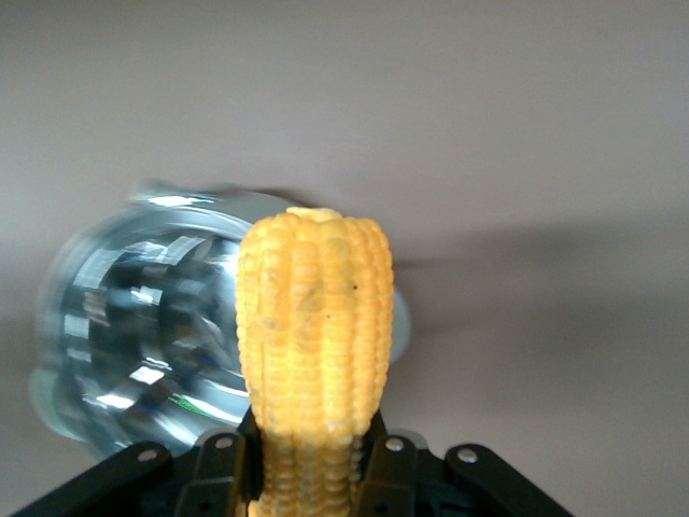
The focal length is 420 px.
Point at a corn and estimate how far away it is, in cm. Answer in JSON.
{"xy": [314, 275], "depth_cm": 11.6}
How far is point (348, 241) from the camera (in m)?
0.120
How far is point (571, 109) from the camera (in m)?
0.333
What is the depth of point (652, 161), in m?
0.327
